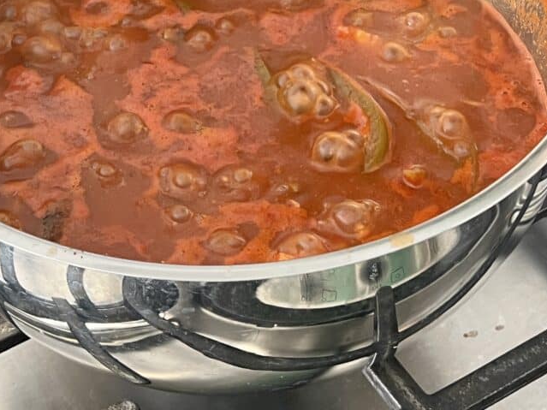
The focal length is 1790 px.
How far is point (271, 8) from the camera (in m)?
0.81
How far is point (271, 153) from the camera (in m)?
0.73
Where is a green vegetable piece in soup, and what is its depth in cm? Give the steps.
Position in the image: (439, 128)
Opposite edges: (365, 79), (478, 158)
Size in pixels = √((478 - 365)² + (158 - 79)²) = 138 px
Actual size ≈ 5.7 cm
Distance = focal length × actual size / size in pixels = 1790 × 5.7 / 138 = 73.9 cm
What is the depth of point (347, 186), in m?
0.71
